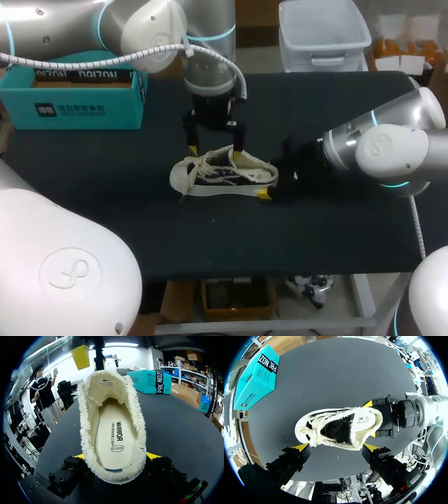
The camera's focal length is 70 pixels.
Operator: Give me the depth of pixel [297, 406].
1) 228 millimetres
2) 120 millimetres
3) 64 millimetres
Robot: 1)
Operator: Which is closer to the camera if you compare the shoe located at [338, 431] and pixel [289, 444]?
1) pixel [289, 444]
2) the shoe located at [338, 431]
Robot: 2)
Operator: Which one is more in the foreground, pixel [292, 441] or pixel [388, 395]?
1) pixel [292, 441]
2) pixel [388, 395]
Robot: 2)
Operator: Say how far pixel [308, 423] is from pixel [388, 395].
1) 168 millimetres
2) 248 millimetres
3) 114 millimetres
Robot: 2)
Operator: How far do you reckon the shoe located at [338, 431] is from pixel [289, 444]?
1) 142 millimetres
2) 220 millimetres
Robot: 2)
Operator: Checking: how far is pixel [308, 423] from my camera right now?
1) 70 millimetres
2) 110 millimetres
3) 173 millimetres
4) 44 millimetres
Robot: 3)
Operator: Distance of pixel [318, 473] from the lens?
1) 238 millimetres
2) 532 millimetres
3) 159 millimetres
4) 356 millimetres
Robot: 1)
